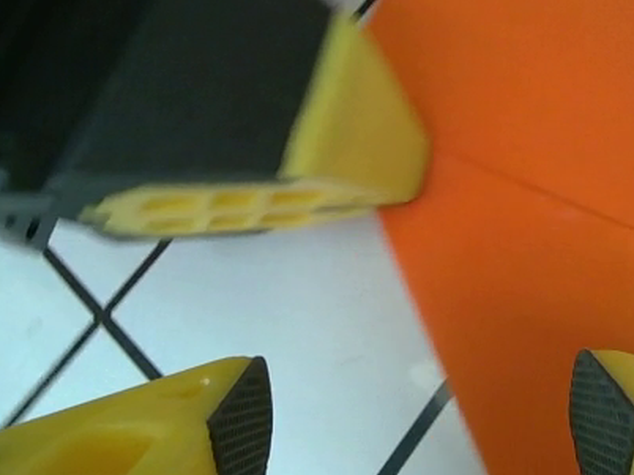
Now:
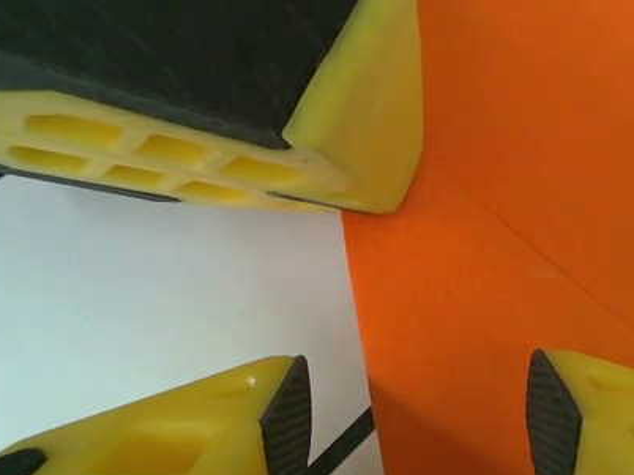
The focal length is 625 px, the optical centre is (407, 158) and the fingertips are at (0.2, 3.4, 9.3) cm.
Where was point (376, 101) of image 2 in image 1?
[355, 129]
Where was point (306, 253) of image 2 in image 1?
[365, 244]
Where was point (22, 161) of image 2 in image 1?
[159, 230]
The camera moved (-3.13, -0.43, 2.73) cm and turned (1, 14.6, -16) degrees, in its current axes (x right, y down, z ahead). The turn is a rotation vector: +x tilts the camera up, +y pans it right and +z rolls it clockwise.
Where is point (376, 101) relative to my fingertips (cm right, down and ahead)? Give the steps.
Match in image 1: (355, 129)
Lens distortion: small
With the camera's turn undone = (355, 129) rotated by (-1, -14.6, 16) degrees = (199, 102)
Parallax in x = 199 - 376 = -177 px
Pixels from centre = 199 - 407 = -208 px
Depth = (focal length * move right - pixels from centre * move ahead) / parallax = (625 * (-3.13) - (-208) * 2.73) / (-177) = (-1956.25 - (-567.84)) / (-177) = -1388.41 / (-177) = 7.8 cm
Right of the camera = (x - centre x) * depth / focal length = (376 - 407) * 7.8 / 625 = -0.4 cm
Down from the camera = (y - centre y) * depth / focal length = (101 - 158) * 7.8 / 625 = -0.7 cm
From the fingertips = (right, down, depth) - fingertips = (-0.4, -0.7, 7.8) - (0.2, 3.4, 9.3) = (-0.6, -4.1, -1.5) cm
Between the fingers? no
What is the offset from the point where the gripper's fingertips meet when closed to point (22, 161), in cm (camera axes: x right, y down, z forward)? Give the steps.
Match in image 1: (159, 230)
Lens distortion: small
With the camera's turn undone = (159, 230) rotated by (-1, -14.6, 16) degrees = (-64, 146)
Parallax in x = -64 - 22 = -86 px
Pixels from centre = -64 - 407 = -471 px
Depth = (focal length * move right - pixels from centre * move ahead) / parallax = (625 * (-3.13) - (-471) * 2.73) / (-86) = (-1956.25 - (-1285.83)) / (-86) = -670.42 / (-86) = 7.8 cm
Right of the camera = (x - centre x) * depth / focal length = (22 - 407) * 7.8 / 625 = -4.8 cm
Down from the camera = (y - centre y) * depth / focal length = (161 - 158) * 7.8 / 625 = 0.0 cm
From the fingertips = (right, down, depth) - fingertips = (-4.8, 0.0, 7.8) - (0.2, 3.4, 9.3) = (-5.0, -3.4, -1.5) cm
Between the fingers? no
